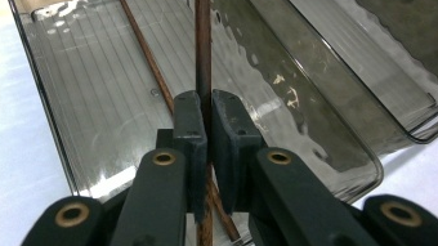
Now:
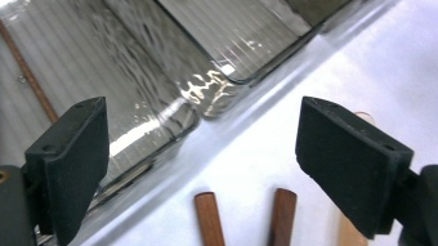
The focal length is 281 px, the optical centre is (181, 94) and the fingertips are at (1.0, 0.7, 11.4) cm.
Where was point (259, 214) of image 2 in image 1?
out of view
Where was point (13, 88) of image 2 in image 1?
[146, 100]
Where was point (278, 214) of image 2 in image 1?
out of view
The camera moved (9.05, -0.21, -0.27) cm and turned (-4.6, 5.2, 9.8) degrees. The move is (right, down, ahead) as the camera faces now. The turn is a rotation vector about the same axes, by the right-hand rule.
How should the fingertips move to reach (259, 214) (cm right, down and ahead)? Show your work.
Same point in image 1: out of view, so can't triangulate
Depth by eye ≈ 22.1 cm
Right of the camera = (x - centre x) * depth / focal length = (259 - 181) * 22.1 / 281 = 6.1 cm
Down from the camera = (y - centre y) * depth / focal length = (214 - 94) * 22.1 / 281 = 9.4 cm
Offset = (right, down, depth) - fingertips = (6.1, 9.4, 22.1) - (1.0, 0.7, 11.4) = (5.1, 8.7, 10.7) cm
Between the fingers? no
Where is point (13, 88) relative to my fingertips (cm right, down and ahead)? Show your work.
Same point in image 1: (146, 100)
Lens distortion: small
Without the rotation = (146, 100) rotated by (4.6, -5.2, -9.8) degrees = (119, 86)
Disparity in x = 119 - 13 = 106 px
Pixels from centre = 119 - 181 = -62 px
Depth = (focal length * move right - pixels from centre * move ahead) / disparity = (281 * 9.05 - (-62) * (-0.27)) / 106 = (2543.05 - 16.74) / 106 = 2526.31 / 106 = 23.8 cm
Right of the camera ≈ -14.4 cm
Down from the camera ≈ -0.5 cm
Offset = (right, down, depth) - fingertips = (-14.4, -0.5, 23.8) - (1.0, 0.7, 11.4) = (-15.4, -1.2, 12.4) cm
Between the fingers? no
